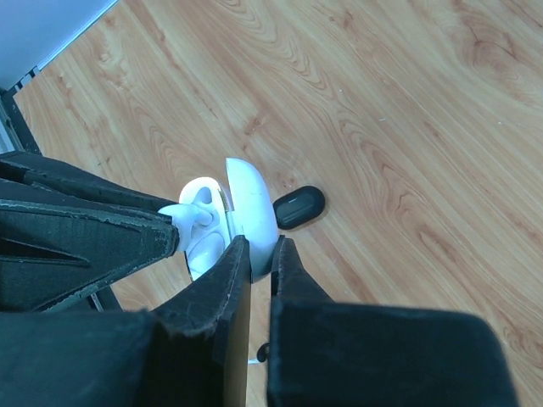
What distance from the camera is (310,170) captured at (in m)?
0.45

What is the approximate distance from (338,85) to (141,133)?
0.922 ft

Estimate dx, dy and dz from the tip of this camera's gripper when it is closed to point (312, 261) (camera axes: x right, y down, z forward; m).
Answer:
(0.053, 0.051, 0.277)

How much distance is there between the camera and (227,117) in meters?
0.49

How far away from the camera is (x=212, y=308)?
78 mm

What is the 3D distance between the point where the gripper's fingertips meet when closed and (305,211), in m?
0.27

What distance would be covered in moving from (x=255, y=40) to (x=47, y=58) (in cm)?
38.5

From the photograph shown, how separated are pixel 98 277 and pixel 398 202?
0.35 m

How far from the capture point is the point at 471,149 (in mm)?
402

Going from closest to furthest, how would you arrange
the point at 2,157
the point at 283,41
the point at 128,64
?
the point at 2,157 < the point at 283,41 < the point at 128,64

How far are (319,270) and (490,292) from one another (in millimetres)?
179

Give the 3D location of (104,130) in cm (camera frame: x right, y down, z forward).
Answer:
(-24.7, -10.9, 53.7)

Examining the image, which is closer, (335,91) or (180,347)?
(180,347)

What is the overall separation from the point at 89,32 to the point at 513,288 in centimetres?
68.2

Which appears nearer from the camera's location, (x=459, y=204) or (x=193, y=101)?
(x=459, y=204)

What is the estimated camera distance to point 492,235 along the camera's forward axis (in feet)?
1.25

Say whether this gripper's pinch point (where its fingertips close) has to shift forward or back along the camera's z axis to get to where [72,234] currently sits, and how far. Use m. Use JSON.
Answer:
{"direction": "back", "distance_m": 0.018}

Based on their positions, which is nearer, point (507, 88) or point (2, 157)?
point (2, 157)

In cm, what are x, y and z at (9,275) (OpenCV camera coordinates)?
(-10.0, 2.8, 13.9)

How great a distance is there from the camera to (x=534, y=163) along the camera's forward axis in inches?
15.09

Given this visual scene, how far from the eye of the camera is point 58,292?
14.2 centimetres

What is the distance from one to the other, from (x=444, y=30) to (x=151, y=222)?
1.471 feet

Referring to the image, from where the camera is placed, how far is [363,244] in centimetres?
41.4

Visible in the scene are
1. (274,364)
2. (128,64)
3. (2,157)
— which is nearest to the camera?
(274,364)

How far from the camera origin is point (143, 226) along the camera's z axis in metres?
0.13

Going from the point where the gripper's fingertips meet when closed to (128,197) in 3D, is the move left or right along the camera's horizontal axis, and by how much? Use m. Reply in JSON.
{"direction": "left", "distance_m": 0.052}

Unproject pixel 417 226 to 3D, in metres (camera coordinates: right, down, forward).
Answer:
(0.162, 0.026, 0.403)
